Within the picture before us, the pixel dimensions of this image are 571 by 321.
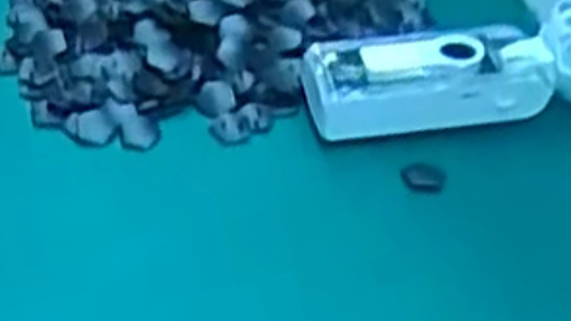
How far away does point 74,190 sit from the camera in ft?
1.829

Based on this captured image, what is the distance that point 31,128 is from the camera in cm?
56.0

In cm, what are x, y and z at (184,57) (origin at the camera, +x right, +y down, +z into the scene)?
(-4.9, -5.1, 58.8)

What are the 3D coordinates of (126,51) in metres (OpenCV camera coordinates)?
(-0.077, -0.053, 0.580)

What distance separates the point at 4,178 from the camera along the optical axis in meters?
0.556

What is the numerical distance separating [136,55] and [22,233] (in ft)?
0.332

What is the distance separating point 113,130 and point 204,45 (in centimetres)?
6.6

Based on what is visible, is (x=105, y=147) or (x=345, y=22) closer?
(x=105, y=147)

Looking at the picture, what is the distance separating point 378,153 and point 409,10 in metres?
0.100

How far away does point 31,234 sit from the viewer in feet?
1.837

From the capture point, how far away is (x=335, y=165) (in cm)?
56.3

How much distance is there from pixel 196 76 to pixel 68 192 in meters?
0.084

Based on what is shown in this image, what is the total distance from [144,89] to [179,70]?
0.074 ft

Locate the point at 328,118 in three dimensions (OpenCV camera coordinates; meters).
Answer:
(0.019, -0.019, 0.553)

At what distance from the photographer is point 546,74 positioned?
56.2cm

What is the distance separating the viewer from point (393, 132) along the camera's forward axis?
559 millimetres

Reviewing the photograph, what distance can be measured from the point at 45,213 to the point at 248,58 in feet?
0.409

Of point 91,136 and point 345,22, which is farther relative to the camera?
point 345,22

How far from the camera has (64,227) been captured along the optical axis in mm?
559

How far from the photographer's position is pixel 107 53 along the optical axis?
57.7 cm
